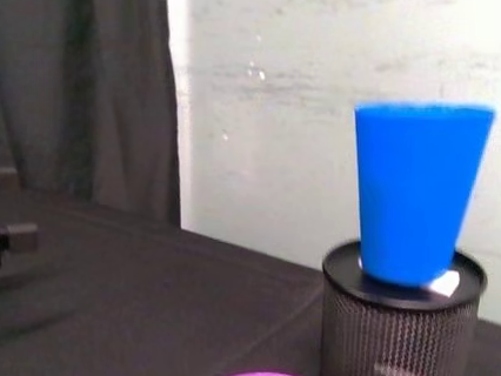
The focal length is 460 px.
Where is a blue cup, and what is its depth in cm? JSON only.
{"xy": [419, 150], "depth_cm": 19.5}
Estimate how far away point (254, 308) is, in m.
0.413
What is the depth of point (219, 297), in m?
0.430
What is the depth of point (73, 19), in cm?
76.1
